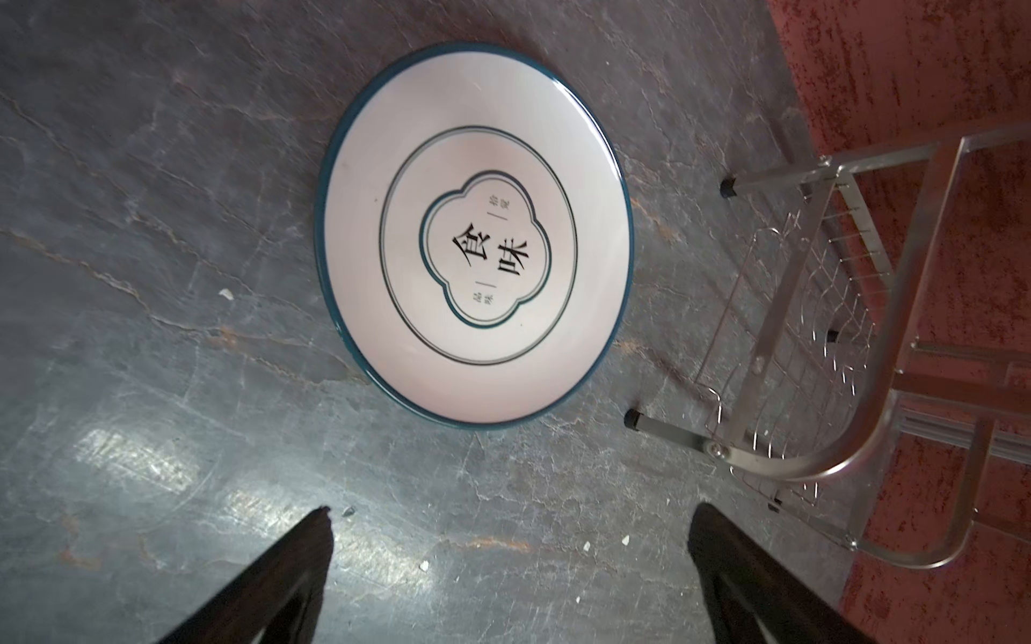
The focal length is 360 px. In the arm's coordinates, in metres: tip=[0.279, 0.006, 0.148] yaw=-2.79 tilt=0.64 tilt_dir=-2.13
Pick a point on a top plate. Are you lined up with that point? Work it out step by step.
Top plate: at (474, 226)
Going straight down, the gripper lands at: (408, 406)
Offset right in the picture ≈ 0.046 m
Offset up in the picture ≈ 0.090 m
Picture right, in the arm's axes = (cos(yaw), sin(yaw)) = (cos(-2.79), sin(-2.79)) = (-0.939, -0.344)
Picture up, in the arm's axes = (-sin(yaw), cos(yaw)) = (0.344, -0.939)
Move = offset right × picture right + offset up × picture up = 0.046 × (-0.939, -0.344) + 0.090 × (0.344, -0.939) = (-0.012, -0.100) m
New position = tip + move = (0.279, 0.006) + (-0.012, -0.100) = (0.267, -0.094) m
Distance to move = √((-0.012)² + (-0.100)²) = 0.101 m
Lined up (within 0.02 m)? 0.101 ≥ 0.02, so no
